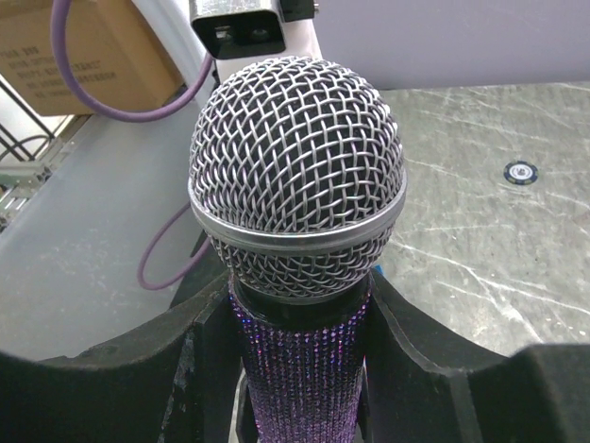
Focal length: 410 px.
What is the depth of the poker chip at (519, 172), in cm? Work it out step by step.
Real size ≈ 3.9 cm
Endpoints: (504, 172), (537, 172)
Size in pixels = 537 - 504 = 33 px
Depth = focal length * real size / size in pixels = 410 * 3.9 / 33 = 48.5 cm
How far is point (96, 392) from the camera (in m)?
0.048
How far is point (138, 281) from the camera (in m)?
0.535
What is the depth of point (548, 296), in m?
0.408
